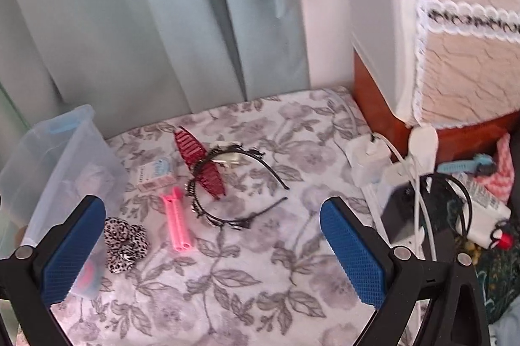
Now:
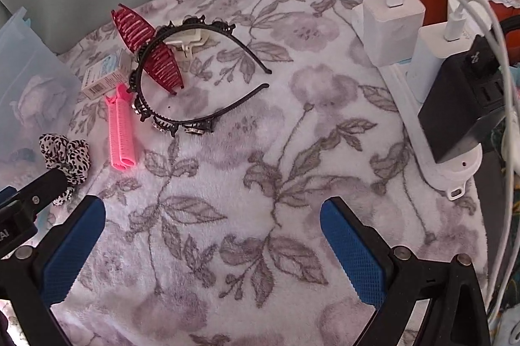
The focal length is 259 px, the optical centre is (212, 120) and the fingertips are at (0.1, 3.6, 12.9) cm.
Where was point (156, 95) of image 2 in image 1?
[203, 199]
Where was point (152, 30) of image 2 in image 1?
[203, 150]
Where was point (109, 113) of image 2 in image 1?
[167, 209]
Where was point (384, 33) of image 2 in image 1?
[362, 170]
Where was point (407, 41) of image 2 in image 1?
[377, 172]
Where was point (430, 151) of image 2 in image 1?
[387, 237]
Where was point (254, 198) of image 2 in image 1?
[278, 270]
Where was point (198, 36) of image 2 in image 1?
[236, 158]
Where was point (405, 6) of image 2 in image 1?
[377, 154]
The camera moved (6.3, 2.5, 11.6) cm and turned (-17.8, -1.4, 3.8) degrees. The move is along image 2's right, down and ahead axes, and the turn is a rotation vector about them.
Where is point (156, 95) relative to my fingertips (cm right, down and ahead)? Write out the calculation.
In image 1: (203, 199)
Lens distortion: small
Without the rotation = (203, 199) rotated by (17.8, 1.4, -3.8) degrees = (212, 116)
Parallax in x = 212 - 156 = 56 px
Pixels from centre = 212 - 212 = 0 px
Depth = (focal length * move right - pixels from centre * move ahead) / parallax = (259 * 6.3 - 0 * 11.6) / 56 = (1631.7 - 0) / 56 = 1631.7 / 56 = 29.1 cm
Right of the camera = (x - centre x) * depth / focal length = (156 - 212) * 29.1 / 259 = -6.3 cm
Down from the camera = (y - centre y) * depth / focal length = (95 - 120) * 29.1 / 259 = -2.8 cm
From the fingertips = (right, down, depth) - fingertips = (-6.3, -2.8, 29.1) - (0.1, 3.6, 12.9) = (-6.4, -6.4, 16.2) cm
Between the fingers? no
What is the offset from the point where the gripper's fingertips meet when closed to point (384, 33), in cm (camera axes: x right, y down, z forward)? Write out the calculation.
In image 1: (362, 170)
Lens distortion: too large to triangulate
Depth ≈ 14.0 cm
Right of the camera ≈ 11.7 cm
Down from the camera ≈ -5.9 cm
From the fingertips = (right, down, depth) - fingertips = (11.7, -5.9, 14.0) - (0.1, 3.6, 12.9) = (11.6, -9.5, 1.1) cm
Between the fingers? no
